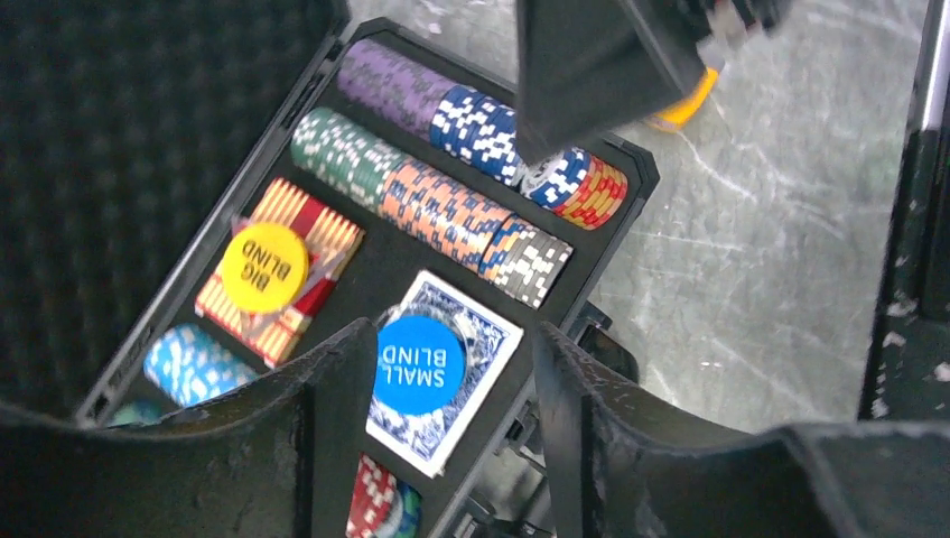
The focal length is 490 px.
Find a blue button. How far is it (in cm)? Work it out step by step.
Position in the image: (420, 355)
Endpoints: (416, 414), (424, 318)
Size in pixels = √((424 - 416)² + (414 - 318)²) = 96 px
Physical size ≈ 4.7 cm
Depth = focal length · physical size / size in pixels = 490 · 4.7 / 96 = 24.0 cm
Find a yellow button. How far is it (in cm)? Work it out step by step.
Position in the image: (263, 266)
Endpoints: (243, 311), (286, 225)
Size in pixels = √((286 - 243)² + (311 - 225)²) = 96 px
Physical size ≈ 5.1 cm
Depth = focal length · physical size / size in pixels = 490 · 5.1 / 96 = 26.0 cm
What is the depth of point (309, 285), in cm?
26.3
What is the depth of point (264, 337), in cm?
27.0
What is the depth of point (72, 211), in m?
0.280
